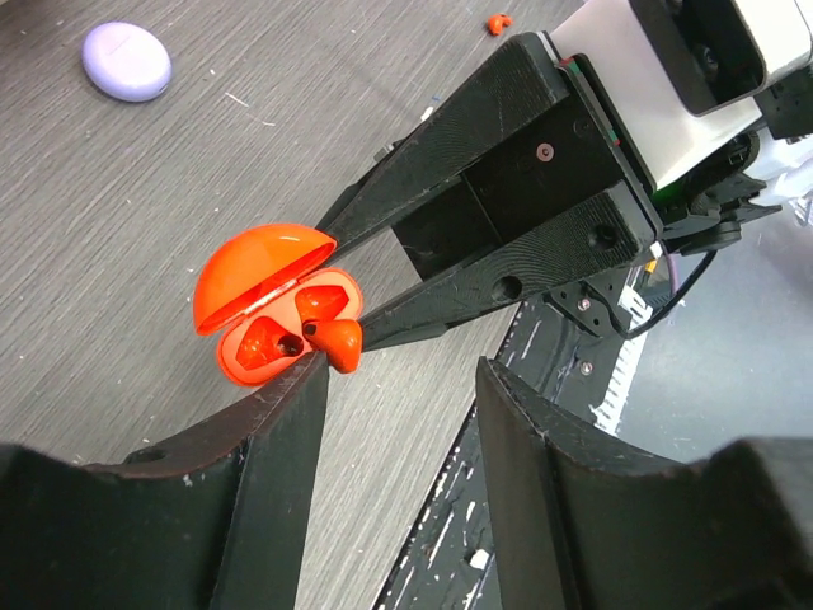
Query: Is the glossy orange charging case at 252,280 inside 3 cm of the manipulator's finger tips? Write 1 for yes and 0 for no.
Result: 0
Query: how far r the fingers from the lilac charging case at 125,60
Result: 28.2 cm
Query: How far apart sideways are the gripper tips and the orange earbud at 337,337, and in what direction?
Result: left: 1.8 cm
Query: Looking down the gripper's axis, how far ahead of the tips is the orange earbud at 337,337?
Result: 0.5 cm
